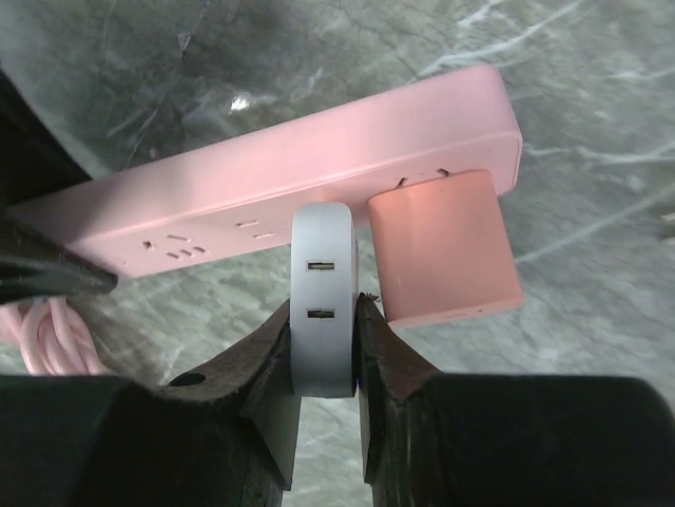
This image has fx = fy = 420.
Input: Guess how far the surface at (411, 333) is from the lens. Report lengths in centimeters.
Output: The camera is 24.5 centimeters from the surface at (411, 333).
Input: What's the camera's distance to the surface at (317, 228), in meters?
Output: The depth is 0.115 meters.
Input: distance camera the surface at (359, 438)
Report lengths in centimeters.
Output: 29.6 centimeters from the camera.
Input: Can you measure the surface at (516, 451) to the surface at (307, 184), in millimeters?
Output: Somewhere around 104 millimeters.
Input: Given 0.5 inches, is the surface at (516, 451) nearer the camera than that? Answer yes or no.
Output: No
